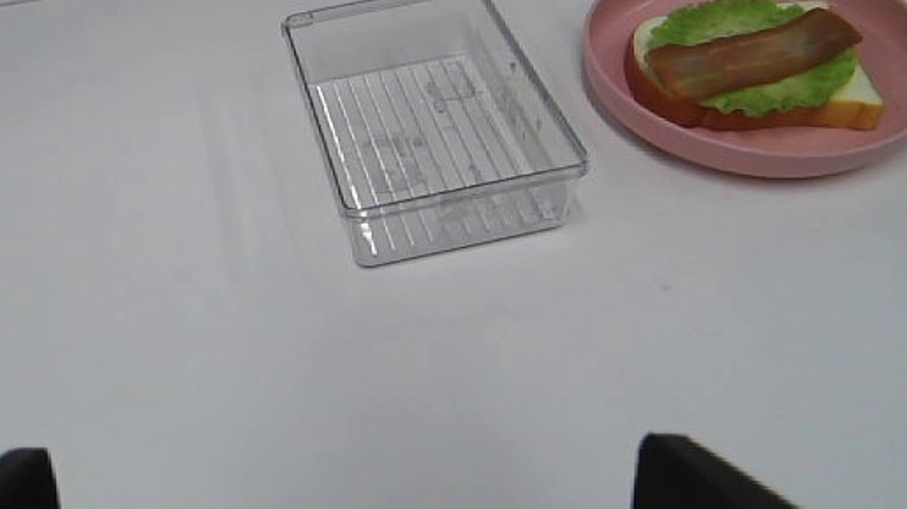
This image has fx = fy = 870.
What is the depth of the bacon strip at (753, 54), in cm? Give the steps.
True size ≈ 12.3 cm
Edges: (658, 78), (855, 30)
Apparent size = √((855 − 658)² + (78 − 30)²) = 203 px
Depth = focal length × true size / apparent size = 870 × 12.3 / 203 = 52.7 cm
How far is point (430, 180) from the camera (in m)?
0.52
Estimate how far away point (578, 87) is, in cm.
57.1
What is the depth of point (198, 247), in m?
0.50
